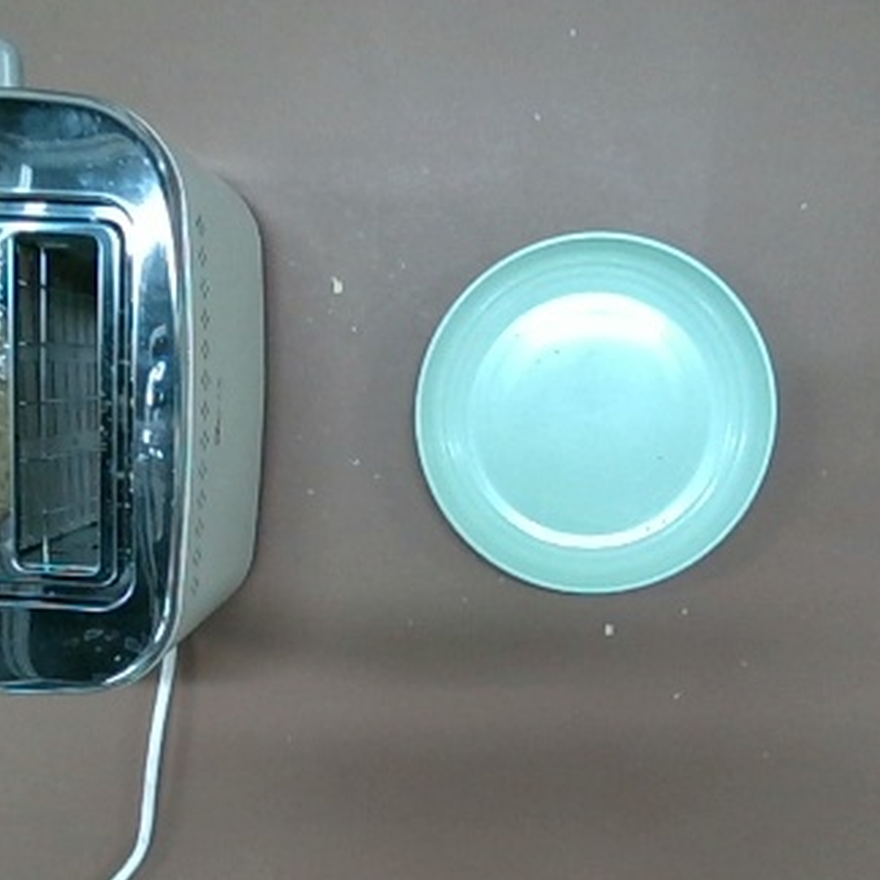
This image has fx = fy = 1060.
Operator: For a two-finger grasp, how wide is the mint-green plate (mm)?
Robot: 198mm
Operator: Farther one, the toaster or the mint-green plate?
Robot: the mint-green plate
